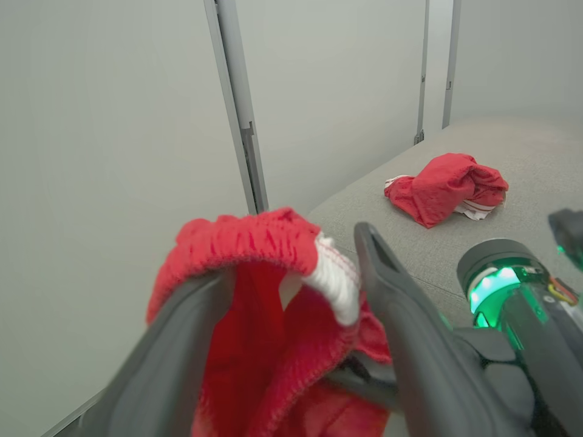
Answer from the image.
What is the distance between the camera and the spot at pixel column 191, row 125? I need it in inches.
24.9in from the camera.

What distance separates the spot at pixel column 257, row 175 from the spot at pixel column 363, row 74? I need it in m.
Somewhere around 0.563m.

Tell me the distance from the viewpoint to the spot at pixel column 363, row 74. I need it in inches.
Roughly 40.0in.

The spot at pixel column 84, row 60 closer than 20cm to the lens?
No.

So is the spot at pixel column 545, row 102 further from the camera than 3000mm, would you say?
No.

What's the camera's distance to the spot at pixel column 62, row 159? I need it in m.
Somewhere near 0.487m.

